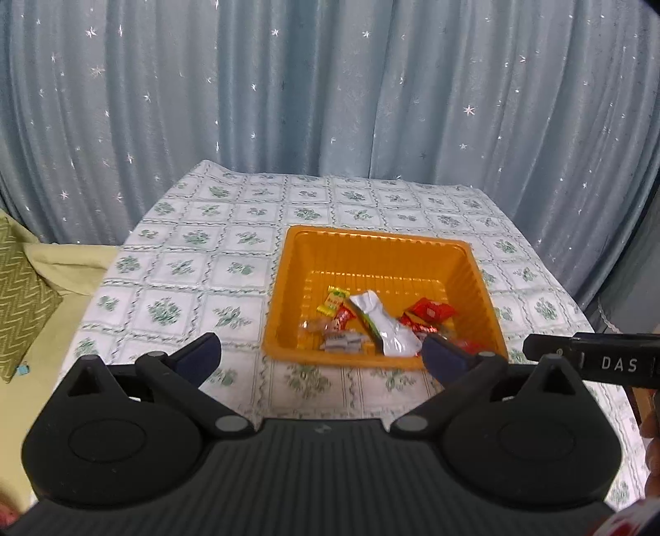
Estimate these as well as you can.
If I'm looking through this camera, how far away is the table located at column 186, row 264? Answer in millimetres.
Approximately 456 millimetres.

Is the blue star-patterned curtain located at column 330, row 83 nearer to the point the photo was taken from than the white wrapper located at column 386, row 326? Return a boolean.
false

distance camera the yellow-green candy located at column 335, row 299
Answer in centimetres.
Maybe 41.1 centimetres.

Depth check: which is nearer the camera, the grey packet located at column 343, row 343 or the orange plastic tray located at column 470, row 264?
I'd say the grey packet.

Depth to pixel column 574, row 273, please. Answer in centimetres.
It's 104.5 centimetres away.

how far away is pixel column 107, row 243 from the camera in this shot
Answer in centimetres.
The camera is 87.6 centimetres from pixel column 107, row 243.

